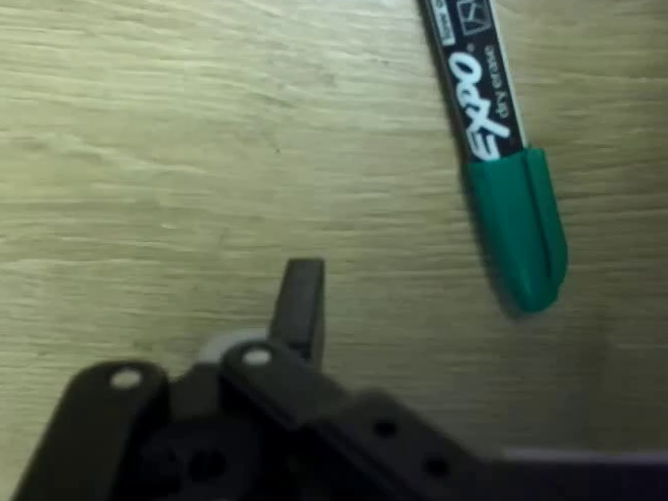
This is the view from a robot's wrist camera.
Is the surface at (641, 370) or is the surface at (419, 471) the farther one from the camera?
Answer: the surface at (641, 370)
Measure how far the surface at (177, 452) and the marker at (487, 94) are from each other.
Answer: 0.143 metres
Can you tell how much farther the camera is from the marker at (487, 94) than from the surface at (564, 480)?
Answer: 0.123 metres
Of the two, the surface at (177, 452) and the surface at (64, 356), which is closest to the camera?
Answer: the surface at (177, 452)
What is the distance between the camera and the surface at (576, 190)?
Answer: 0.238 metres
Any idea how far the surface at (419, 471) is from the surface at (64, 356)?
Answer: 0.199 metres
